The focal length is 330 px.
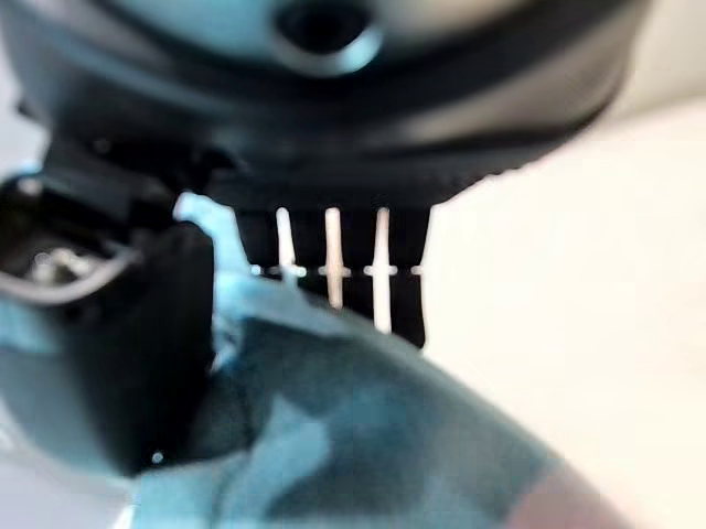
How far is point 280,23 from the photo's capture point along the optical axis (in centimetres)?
4.3

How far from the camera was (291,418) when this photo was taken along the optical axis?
0.272 ft

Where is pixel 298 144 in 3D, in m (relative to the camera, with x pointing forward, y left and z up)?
(0.059, 0.010, 0.023)

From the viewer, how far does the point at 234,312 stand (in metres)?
0.10

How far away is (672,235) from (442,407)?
37.3 centimetres

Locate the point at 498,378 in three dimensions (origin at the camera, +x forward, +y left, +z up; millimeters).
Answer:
(356, -156, -110)

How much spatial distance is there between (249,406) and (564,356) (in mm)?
334

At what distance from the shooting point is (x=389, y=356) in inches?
3.65

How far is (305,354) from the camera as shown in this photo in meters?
0.09

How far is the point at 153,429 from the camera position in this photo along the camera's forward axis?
0.07 m

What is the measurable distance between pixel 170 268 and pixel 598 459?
0.34m

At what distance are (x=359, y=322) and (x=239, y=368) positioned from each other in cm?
3.8

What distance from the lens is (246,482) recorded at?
0.246 feet

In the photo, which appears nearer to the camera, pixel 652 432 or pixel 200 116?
pixel 200 116

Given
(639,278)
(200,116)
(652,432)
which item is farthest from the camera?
(639,278)

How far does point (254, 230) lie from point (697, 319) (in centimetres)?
34.9

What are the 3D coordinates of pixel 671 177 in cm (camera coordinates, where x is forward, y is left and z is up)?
(34.9, -33.8, 10.4)

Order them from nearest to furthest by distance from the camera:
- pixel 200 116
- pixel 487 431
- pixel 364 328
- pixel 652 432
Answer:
1. pixel 200 116
2. pixel 487 431
3. pixel 364 328
4. pixel 652 432

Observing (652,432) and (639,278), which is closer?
(652,432)

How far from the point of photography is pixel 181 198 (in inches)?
2.43

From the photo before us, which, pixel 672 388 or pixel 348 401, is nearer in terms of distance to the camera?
pixel 348 401

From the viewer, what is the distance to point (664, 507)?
224 millimetres
